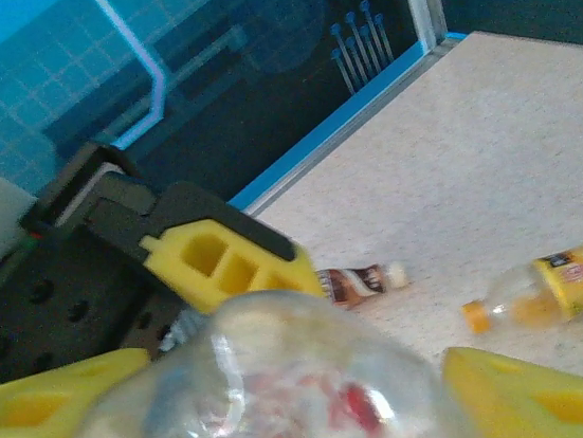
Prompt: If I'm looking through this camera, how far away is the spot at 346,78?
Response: approximately 0.807m

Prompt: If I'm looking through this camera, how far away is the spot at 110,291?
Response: approximately 0.127m

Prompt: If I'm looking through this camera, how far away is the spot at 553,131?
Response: approximately 0.553m

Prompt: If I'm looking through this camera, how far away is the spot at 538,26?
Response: approximately 0.668m

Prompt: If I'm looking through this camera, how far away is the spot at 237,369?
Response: approximately 0.060m

